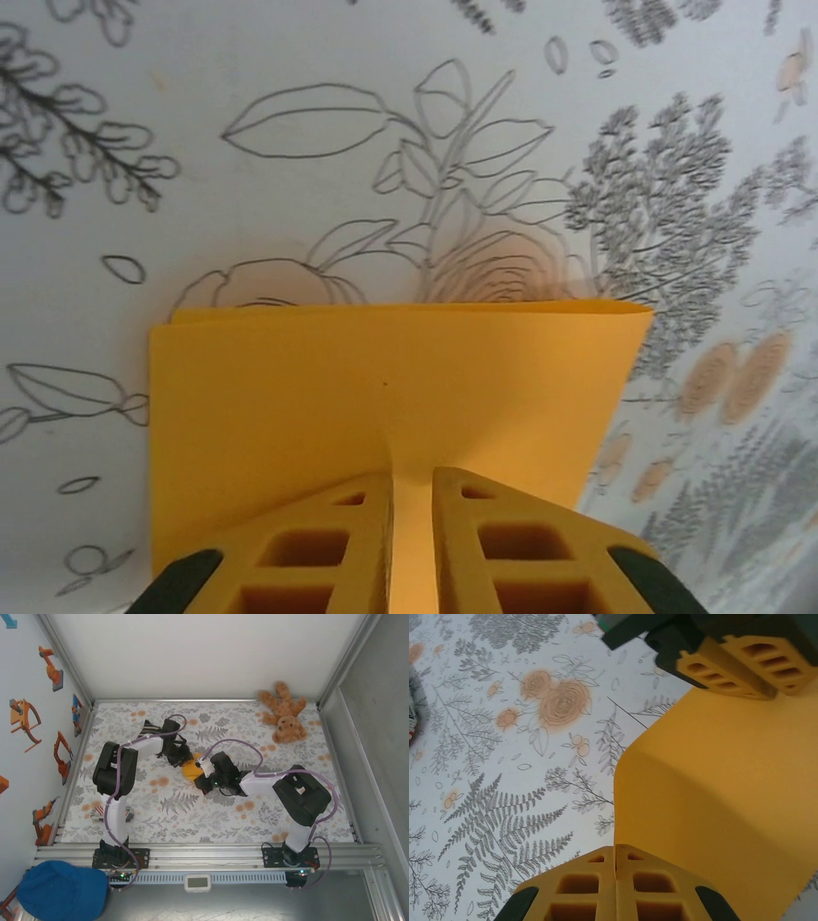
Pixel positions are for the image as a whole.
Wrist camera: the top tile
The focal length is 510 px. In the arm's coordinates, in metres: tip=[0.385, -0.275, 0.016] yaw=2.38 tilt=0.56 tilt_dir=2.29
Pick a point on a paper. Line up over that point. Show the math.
Paper: at (382, 383)
Going straight down, the gripper lands at: (399, 476)
Offset right in the image ~ -0.004 m
Offset up in the image ~ 0.026 m
Image right, in the arm's axes = (cos(yaw), sin(yaw)) = (cos(2.38), sin(2.38)) = (-0.724, 0.690)
Image up, in the arm's axes = (-sin(yaw), cos(yaw)) = (-0.690, -0.724)
Move = offset right * image right + offset up * image up = -0.004 * (-0.724, 0.690) + 0.026 * (-0.690, -0.724) = (-0.015, -0.022) m
Target = tip + move = (0.385, -0.275) + (-0.015, -0.022) = (0.370, -0.297) m
Length of the move = sqrt((-0.015)**2 + (-0.022)**2) = 0.027 m
Lined up before moving (within 0.02 m)? 0.027 >= 0.02, so no
